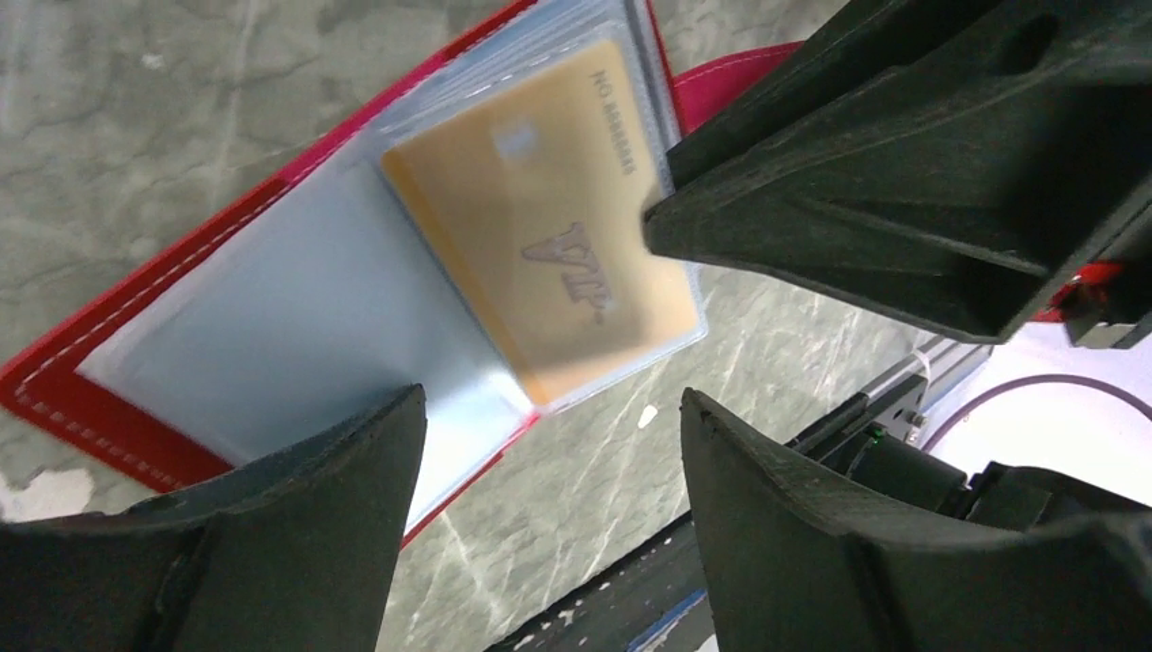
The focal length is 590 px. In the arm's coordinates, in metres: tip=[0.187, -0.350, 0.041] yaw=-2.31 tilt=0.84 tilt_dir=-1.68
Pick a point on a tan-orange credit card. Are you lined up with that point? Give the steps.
Tan-orange credit card: at (526, 182)
Going straight down, the gripper lands at: (515, 376)
Error right in the image ≈ 0.000 m
Error up in the image ≈ 0.053 m
Image right, in the arm's axes = (cos(yaw), sin(yaw)) = (cos(-2.31), sin(-2.31)) = (-0.674, -0.739)
Image up, in the arm's axes = (-sin(yaw), cos(yaw)) = (0.739, -0.674)
Move = error right × image right + error up × image up = 0.000 × (-0.674, -0.739) + 0.053 × (0.739, -0.674) = (0.039, -0.036) m
Goal = tip + move = (0.187, -0.350) + (0.039, -0.036) = (0.226, -0.386) m
Length of the move = √(0.039² + (-0.036)²) = 0.053 m
Lined up (within 0.02 m)? 0.053 ≥ 0.02, so no
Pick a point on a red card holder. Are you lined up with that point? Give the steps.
Red card holder: at (49, 394)
Going straight down, the gripper lands at: (515, 376)
Error right in the image ≈ -0.092 m
Error up in the image ≈ 0.023 m (measured parallel to the ground, though from here the point appears below the landing spot)
Image right, in the arm's axes = (cos(yaw), sin(yaw)) = (cos(-2.31), sin(-2.31)) = (-0.674, -0.739)
Image up, in the arm's axes = (-sin(yaw), cos(yaw)) = (0.739, -0.674)
Move = error right × image right + error up × image up = -0.092 × (-0.674, -0.739) + 0.023 × (0.739, -0.674) = (0.079, 0.052) m
Goal = tip + move = (0.187, -0.350) + (0.079, 0.052) = (0.266, -0.298) m
Length of the move = √(0.079² + 0.052²) = 0.095 m
Lined up (within 0.02 m)? 0.095 ≥ 0.02, so no
